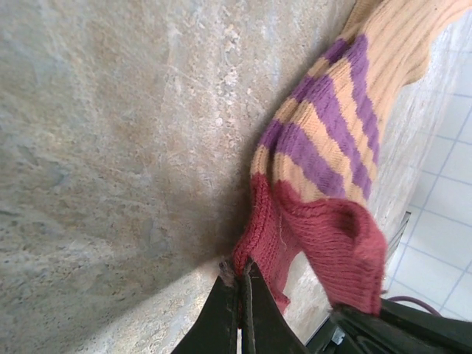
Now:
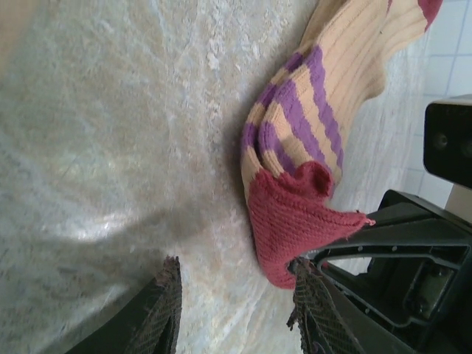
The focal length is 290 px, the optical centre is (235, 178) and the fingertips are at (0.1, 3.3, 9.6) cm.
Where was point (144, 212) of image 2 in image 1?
[123, 153]
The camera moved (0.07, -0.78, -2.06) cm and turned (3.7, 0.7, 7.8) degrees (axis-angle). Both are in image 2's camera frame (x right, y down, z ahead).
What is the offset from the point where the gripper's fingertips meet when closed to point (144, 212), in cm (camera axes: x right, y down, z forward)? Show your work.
In image 1: (123, 153)
Lens distortion: small
Without the rotation = (123, 153) rotated by (-3.7, -0.7, -7.8) degrees = (118, 187)
Disparity in x = 118 - 144 = -26 px
Pixels from centre = 118 - 235 = -117 px
Depth = (focal length · move right - pixels from centre · move ahead) / disparity = (290 · 0.07 - (-117) · (-2.06)) / (-26) = (20.3 - 241.02) / (-26) = -220.72 / (-26) = 8.5 cm
Right of the camera = (x - centre x) · depth / focal length = (144 - 235) · 8.5 / 290 = -2.7 cm
Down from the camera = (y - centre y) · depth / focal length = (212 - 178) · 8.5 / 290 = 1.0 cm
From the fingertips = (right, down, depth) - fingertips = (-2.7, 1.0, 8.5) - (0.1, 3.3, 9.6) = (-2.8, -2.3, -1.1) cm
If I closed now, would that point be between the fingertips? no
